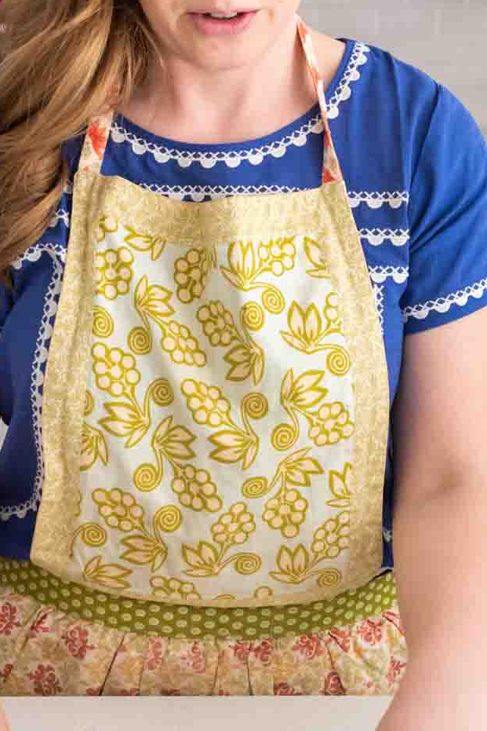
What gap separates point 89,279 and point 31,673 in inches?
13.9

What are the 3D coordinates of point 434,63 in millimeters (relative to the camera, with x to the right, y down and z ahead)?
(464, -731, 3291)

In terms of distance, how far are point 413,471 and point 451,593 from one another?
0.48ft

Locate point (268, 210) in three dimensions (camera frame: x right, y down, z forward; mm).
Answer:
(20, -125, 1088)

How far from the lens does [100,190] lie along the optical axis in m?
1.09

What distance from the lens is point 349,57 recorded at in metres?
1.14

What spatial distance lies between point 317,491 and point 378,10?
235 centimetres

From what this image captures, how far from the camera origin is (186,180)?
1.10 m

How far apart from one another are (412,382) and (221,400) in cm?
15

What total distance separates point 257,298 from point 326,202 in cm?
10

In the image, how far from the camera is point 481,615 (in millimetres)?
896

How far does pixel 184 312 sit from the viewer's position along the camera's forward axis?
3.55 feet

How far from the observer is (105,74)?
107 cm

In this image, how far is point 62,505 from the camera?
3.63 feet

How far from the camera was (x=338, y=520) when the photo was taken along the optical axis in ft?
3.63

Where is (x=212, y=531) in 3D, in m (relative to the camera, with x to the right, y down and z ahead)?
(-0.03, 0.14, 1.10)

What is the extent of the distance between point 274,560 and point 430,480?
164mm

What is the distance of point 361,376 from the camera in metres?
1.08
